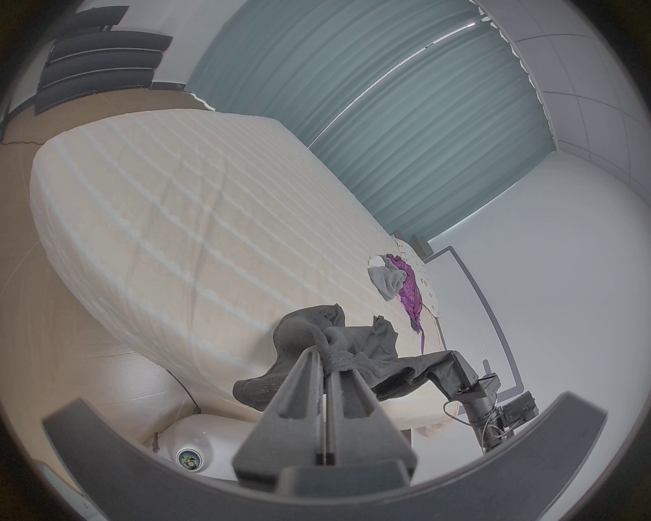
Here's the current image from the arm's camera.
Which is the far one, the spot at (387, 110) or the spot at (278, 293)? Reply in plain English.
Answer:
The spot at (387, 110) lies farther out.
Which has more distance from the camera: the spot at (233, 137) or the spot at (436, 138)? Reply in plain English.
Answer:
The spot at (436, 138) is the farther one.
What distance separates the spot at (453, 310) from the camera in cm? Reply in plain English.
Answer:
Maybe 122 cm.
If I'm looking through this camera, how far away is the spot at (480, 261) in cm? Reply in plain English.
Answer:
Maybe 128 cm.
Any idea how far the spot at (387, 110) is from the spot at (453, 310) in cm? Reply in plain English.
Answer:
Roughly 181 cm in a straight line.
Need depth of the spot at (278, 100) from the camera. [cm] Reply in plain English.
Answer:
Estimated at 126 cm.
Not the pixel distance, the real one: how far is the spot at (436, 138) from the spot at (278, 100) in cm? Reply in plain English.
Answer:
It's about 152 cm.
